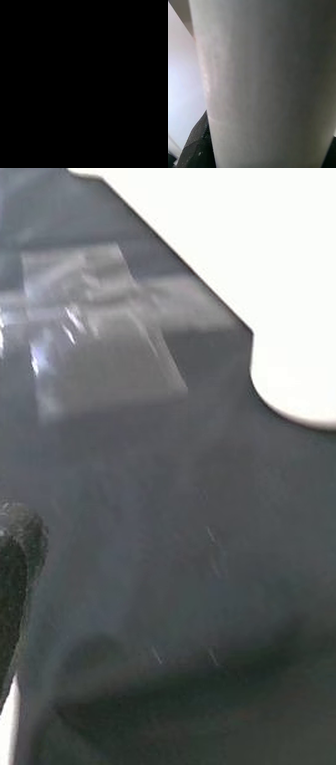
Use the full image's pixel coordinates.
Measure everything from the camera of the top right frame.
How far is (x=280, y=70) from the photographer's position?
1.79 inches

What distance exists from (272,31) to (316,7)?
0.042 ft

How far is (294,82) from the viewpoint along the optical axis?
48mm

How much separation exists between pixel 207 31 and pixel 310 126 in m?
0.051

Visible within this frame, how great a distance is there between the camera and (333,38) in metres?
0.045

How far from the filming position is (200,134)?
63 mm

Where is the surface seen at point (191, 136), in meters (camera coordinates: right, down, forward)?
(-0.028, 0.024, 0.064)

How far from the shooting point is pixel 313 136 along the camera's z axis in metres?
0.059

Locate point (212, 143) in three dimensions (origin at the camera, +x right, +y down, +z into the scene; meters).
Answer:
(-0.017, 0.025, 0.061)

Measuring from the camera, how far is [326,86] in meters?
0.052

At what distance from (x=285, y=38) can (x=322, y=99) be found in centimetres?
2.7

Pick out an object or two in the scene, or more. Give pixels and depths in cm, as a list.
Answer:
- leg [270, 84]: 4.7 cm

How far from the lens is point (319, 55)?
46 millimetres

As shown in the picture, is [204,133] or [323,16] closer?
[323,16]

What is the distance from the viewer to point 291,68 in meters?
0.046

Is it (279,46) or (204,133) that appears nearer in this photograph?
(279,46)
